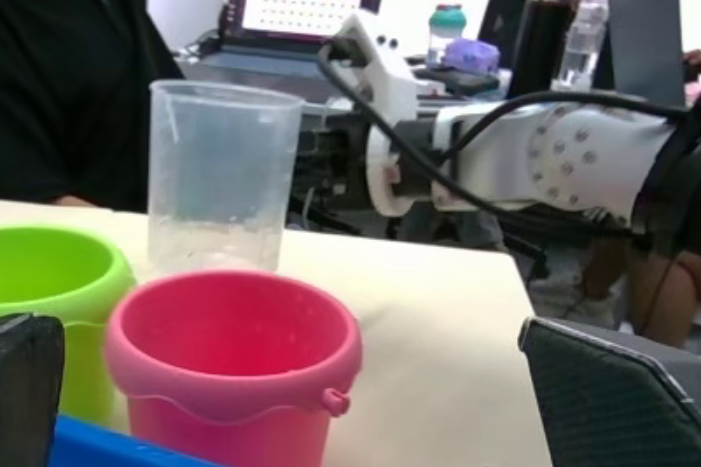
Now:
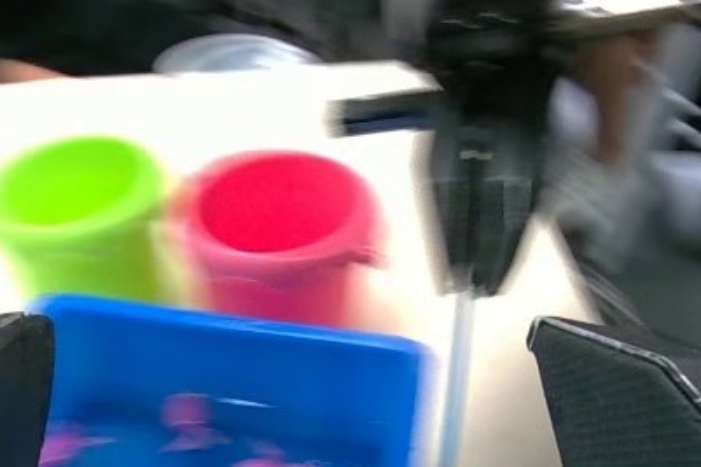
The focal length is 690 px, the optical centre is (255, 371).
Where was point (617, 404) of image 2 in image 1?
on the gripper
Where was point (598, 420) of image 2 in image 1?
on the gripper
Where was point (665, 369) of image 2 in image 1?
on the gripper
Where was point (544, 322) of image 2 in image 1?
on the gripper
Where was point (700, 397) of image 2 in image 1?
on the gripper
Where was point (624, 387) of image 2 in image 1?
on the gripper
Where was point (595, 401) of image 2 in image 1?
on the gripper
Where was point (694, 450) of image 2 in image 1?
on the gripper
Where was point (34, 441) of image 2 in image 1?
on the gripper
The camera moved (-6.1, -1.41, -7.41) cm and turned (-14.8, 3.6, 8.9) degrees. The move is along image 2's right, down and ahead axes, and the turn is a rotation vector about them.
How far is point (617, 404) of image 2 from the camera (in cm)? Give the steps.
Same point in image 1: it moves with the camera, so can't triangulate
Depth by eye ≈ 7.9 cm
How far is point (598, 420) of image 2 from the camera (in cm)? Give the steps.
Same point in image 1: it moves with the camera, so can't triangulate
Depth by eye ≈ 8.4 cm
